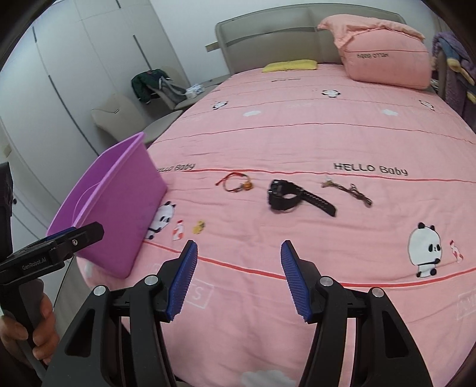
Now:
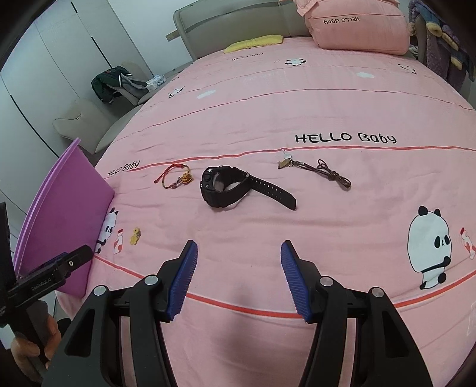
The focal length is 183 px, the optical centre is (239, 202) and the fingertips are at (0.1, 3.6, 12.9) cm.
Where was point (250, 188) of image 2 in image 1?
[301, 199]
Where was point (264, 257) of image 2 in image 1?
[314, 246]
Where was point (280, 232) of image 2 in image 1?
[325, 230]
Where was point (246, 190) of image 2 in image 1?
[299, 200]
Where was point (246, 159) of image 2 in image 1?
[297, 177]
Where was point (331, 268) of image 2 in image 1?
[358, 256]
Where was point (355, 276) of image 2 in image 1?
[373, 263]
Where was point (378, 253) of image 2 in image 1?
[388, 249]
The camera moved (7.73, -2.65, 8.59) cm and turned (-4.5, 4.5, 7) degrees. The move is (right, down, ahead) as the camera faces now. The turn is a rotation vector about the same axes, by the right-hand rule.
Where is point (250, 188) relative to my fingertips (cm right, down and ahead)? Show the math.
In image 1: (301, 199)
Lens distortion: too large to triangulate
Depth by eye: about 26.2 cm
Right of the camera = (x - centre x) * depth / focal length = (250 - 239) * 26.2 / 183 = 1.6 cm
Down from the camera = (y - centre y) * depth / focal length = (188 - 202) * 26.2 / 183 = -2.0 cm
From the fingertips = (right, down, depth) - fingertips = (1.6, -2.0, 26.2) - (0.1, 3.6, 12.9) = (1.5, -5.6, 13.3) cm
Is that point where the fingertips would close? no
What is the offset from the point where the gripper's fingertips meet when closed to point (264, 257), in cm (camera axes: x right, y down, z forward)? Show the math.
In image 1: (314, 246)
Lens distortion: too large to triangulate
Depth by eye: about 19.7 cm
Right of the camera: about 2.8 cm
Down from the camera: about 6.1 cm
From the fingertips = (right, down, depth) - fingertips = (2.8, 6.1, 19.7) - (0.1, 3.6, 12.9) = (2.7, 2.5, 6.8) cm
Is that point where the fingertips would close? no
